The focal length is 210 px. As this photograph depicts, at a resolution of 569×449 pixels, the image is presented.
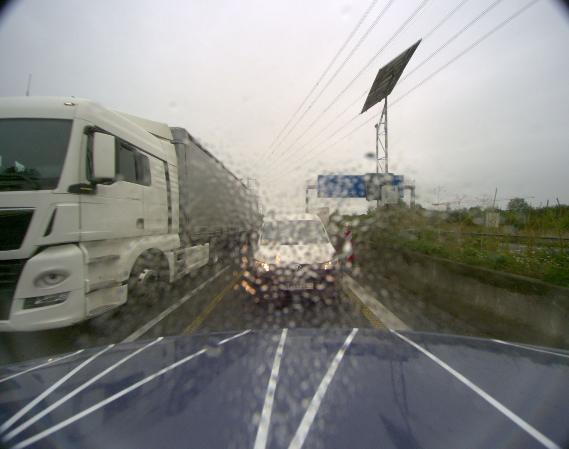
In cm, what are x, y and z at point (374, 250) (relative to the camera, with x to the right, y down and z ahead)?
(264, 77, 609)

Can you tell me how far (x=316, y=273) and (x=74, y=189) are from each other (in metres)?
3.54

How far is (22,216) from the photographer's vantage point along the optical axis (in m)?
2.46

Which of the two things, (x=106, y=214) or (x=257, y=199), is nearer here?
(x=106, y=214)

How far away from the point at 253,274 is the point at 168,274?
2071 millimetres

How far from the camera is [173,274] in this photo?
4712 mm

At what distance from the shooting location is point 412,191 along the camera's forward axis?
39226 mm

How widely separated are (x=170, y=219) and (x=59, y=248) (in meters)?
2.26

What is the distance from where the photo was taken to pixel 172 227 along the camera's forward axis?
4792mm

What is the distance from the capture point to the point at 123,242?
3.35m

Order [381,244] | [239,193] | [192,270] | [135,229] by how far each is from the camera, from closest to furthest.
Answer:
[135,229], [192,270], [381,244], [239,193]

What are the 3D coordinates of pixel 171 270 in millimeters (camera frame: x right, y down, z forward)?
(-2508, 1025, 4612)

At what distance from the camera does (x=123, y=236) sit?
3353mm

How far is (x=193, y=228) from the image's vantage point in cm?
572

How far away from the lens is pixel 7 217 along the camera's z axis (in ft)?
8.00

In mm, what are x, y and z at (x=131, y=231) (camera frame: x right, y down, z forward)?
(-2583, 125, 3543)

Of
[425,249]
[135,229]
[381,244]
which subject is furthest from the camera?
[381,244]

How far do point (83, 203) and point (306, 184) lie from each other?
38265 mm

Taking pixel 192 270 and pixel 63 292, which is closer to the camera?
pixel 63 292

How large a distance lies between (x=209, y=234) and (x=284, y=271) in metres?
4.18

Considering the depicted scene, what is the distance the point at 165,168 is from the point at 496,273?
6112 millimetres

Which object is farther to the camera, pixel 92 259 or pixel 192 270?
pixel 192 270

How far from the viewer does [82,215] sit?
2714 mm
